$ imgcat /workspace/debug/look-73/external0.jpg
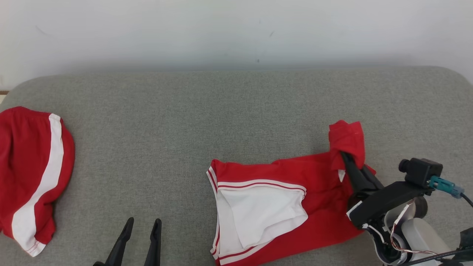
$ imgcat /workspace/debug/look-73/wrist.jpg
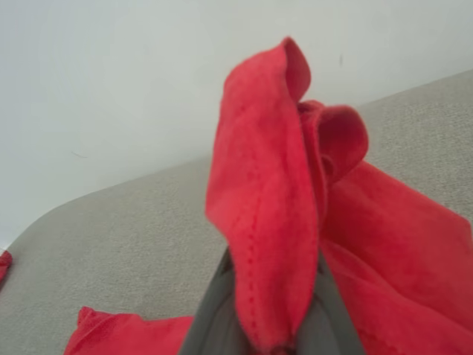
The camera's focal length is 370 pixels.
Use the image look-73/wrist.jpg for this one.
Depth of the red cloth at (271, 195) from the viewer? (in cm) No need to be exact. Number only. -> 8
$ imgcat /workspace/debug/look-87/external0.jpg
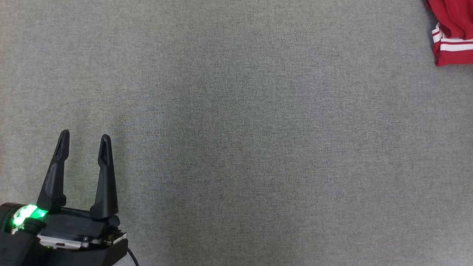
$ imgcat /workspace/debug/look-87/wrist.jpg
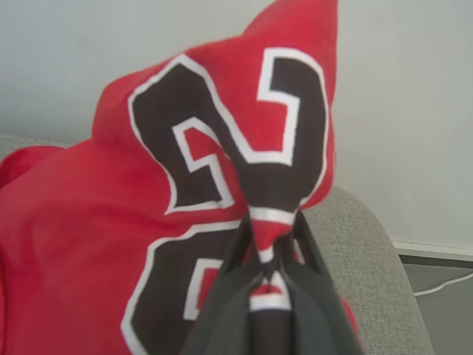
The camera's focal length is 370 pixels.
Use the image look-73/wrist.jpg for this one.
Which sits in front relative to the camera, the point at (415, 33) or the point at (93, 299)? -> point at (93, 299)
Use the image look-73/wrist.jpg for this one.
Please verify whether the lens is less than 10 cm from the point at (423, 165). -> No
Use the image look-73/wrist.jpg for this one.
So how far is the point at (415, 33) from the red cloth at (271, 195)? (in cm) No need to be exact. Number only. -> 45
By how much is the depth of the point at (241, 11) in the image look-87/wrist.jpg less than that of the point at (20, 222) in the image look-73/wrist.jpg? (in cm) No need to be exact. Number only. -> 70
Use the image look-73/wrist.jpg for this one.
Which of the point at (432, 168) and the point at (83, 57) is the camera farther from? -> point at (83, 57)
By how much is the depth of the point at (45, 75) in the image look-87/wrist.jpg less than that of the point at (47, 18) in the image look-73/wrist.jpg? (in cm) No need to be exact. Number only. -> 20
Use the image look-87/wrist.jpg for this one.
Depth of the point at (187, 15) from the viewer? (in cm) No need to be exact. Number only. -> 32
